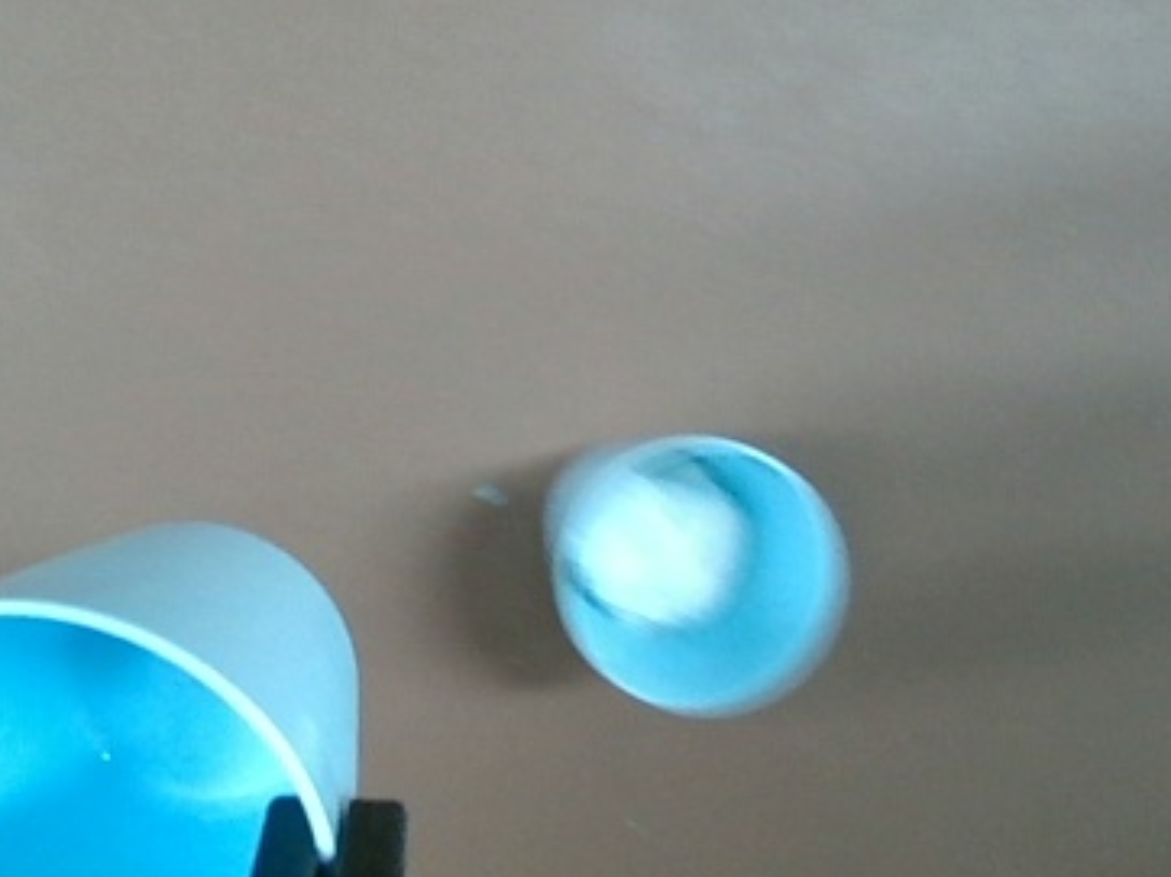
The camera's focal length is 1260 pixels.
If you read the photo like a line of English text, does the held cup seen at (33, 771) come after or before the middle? Before.
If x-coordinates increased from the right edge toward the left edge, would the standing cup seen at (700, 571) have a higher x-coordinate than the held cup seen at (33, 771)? No.
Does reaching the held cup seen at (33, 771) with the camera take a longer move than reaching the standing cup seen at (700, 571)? No.
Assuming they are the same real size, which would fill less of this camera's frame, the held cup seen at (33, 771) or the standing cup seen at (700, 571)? The standing cup.
